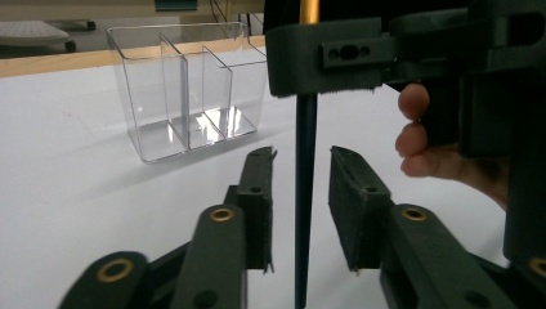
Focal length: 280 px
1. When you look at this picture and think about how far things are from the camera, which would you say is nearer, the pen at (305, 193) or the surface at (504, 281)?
Weighing the pen at (305, 193) against the surface at (504, 281) for camera distance, the nearer is the surface at (504, 281).
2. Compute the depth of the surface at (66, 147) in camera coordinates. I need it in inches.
The estimated depth of the surface at (66, 147) from the camera is 10.1 in.
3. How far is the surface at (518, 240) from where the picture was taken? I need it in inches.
Along the camera's viewing axis, the surface at (518, 240) is 5.0 in out.
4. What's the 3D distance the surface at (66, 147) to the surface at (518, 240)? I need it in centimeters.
The direct distance between the surface at (66, 147) and the surface at (518, 240) works out to 33.2 cm.
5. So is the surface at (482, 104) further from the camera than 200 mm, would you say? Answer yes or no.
No
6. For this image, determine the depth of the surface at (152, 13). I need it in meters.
The z-distance from the camera to the surface at (152, 13) is 1.342 m.
